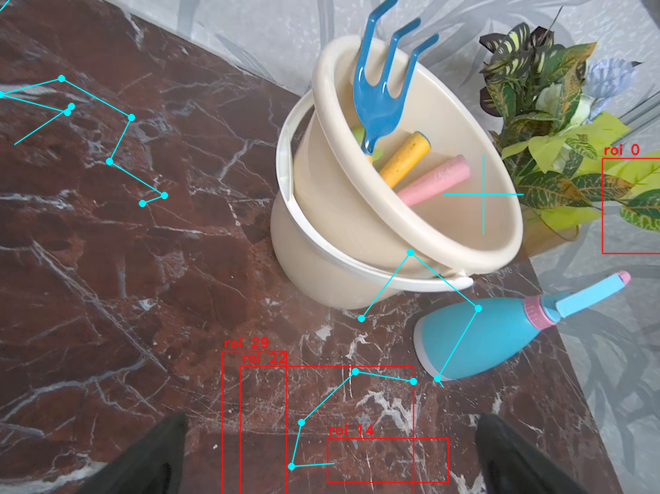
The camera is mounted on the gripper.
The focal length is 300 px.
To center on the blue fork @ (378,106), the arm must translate right.
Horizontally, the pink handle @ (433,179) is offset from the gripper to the right.
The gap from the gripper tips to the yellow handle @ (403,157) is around 28.9 centimeters.
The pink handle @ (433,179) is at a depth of 31.3 centimeters.
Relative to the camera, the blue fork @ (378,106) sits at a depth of 27.7 centimeters.
